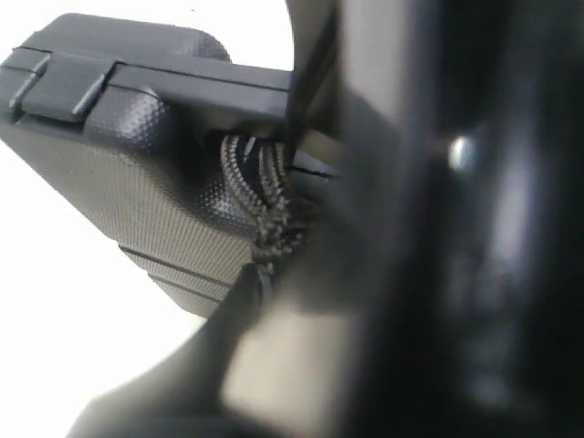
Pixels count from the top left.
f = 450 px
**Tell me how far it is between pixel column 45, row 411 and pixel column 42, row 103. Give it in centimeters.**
About 28.0 cm, straight-line.

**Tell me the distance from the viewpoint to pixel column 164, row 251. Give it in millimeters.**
Looks like 234 mm.

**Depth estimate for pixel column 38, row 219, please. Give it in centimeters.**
About 46.0 cm from the camera.

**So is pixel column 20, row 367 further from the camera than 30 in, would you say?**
No.

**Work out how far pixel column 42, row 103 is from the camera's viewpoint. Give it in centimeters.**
Looks like 16.4 cm.

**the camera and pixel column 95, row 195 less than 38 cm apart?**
Yes.

